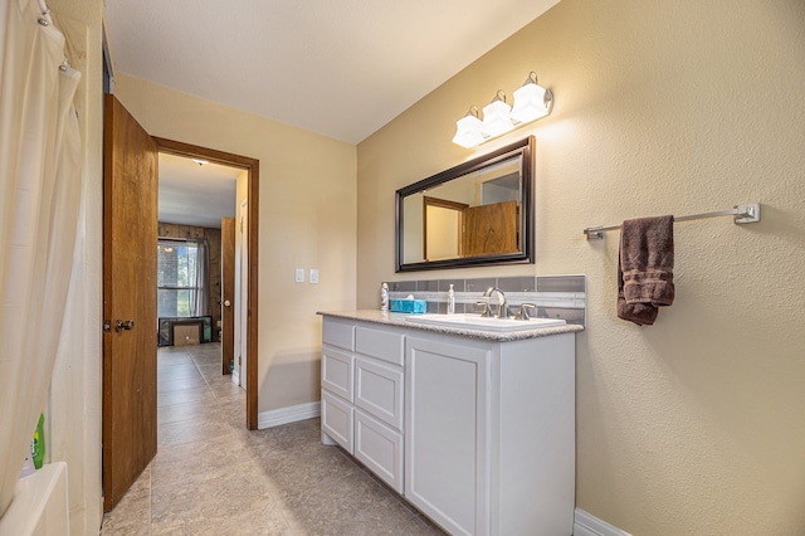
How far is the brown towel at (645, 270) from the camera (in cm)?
120.6
